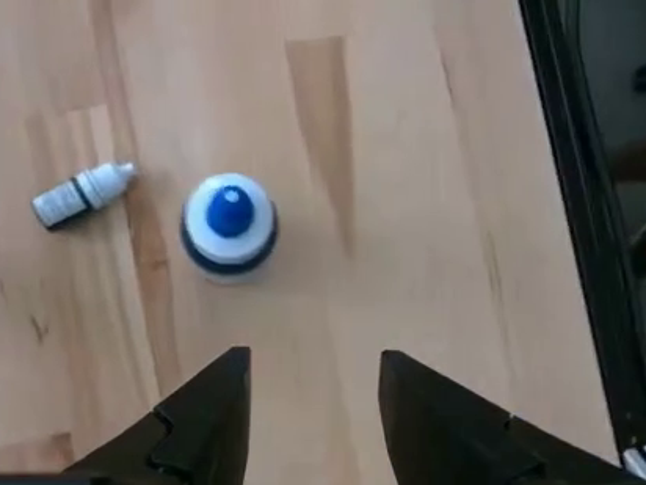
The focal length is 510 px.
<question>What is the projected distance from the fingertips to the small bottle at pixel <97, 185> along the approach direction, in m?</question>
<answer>about 0.140 m</answer>
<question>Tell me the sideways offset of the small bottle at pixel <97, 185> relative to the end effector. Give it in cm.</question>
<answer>left: 9.5 cm</answer>
